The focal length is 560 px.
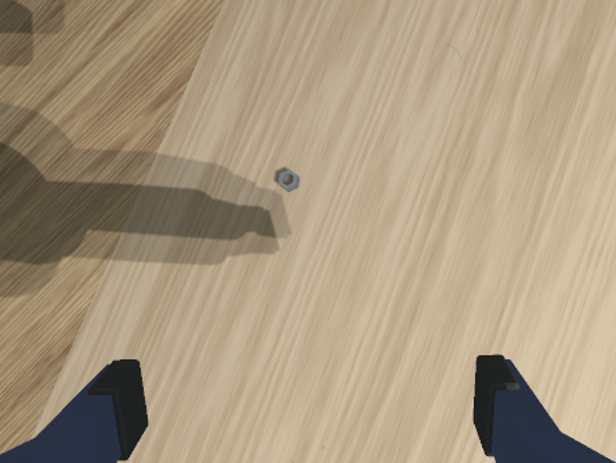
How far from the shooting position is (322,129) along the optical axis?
0.304 meters

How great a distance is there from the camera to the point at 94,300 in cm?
31.7

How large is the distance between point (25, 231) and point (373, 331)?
21.8 cm

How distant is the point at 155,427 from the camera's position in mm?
287

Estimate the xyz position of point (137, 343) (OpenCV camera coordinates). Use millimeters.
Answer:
(-90, 60, 302)

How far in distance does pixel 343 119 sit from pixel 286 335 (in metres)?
0.118

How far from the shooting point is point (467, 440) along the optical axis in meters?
0.241

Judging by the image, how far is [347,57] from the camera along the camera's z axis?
31.1 cm

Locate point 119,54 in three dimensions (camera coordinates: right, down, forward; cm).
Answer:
(-11.5, -10.9, 35.9)

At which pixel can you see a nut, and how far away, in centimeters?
(285, 177), 30.0 centimeters

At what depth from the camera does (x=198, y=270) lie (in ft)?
0.995

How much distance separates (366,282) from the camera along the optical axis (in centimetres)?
27.4

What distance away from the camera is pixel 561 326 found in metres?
0.242
